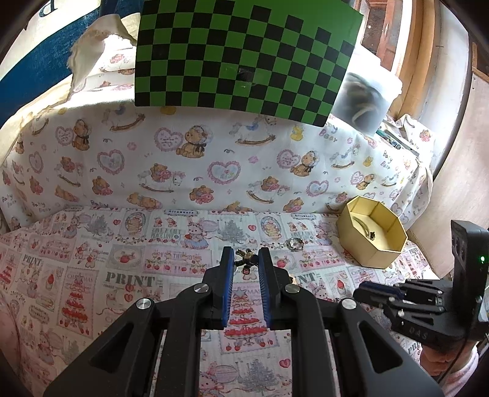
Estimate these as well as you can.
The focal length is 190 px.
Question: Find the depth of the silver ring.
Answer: 9.0 inches from the camera.

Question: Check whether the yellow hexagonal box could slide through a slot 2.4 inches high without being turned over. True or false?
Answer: true

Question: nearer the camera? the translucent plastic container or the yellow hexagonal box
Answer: That would be the translucent plastic container.

